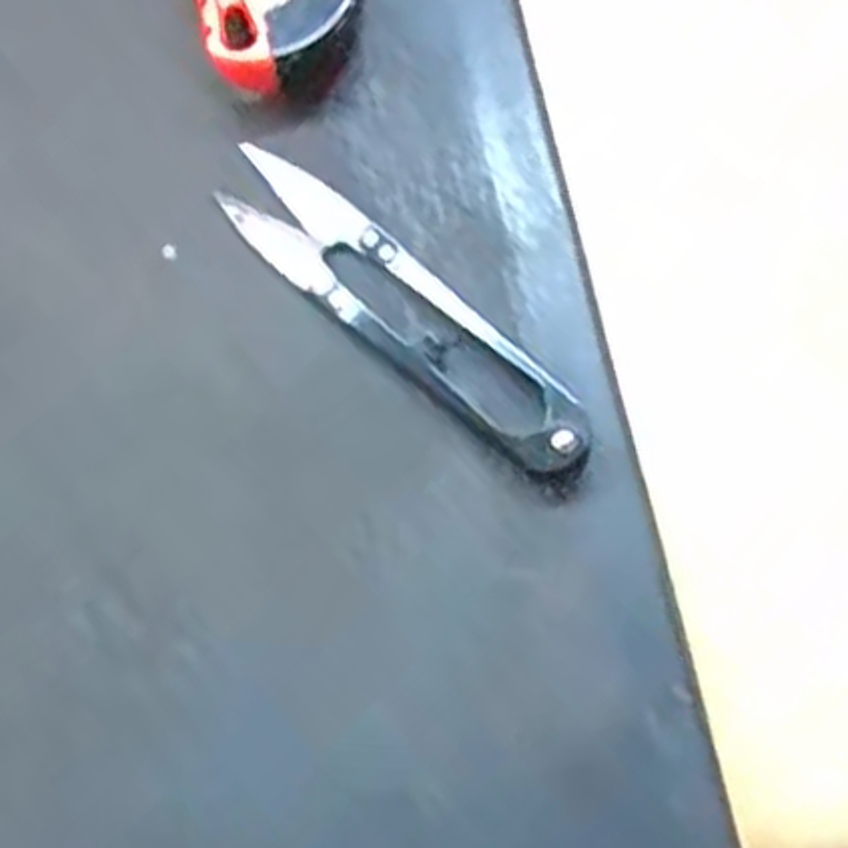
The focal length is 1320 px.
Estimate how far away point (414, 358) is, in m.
0.270
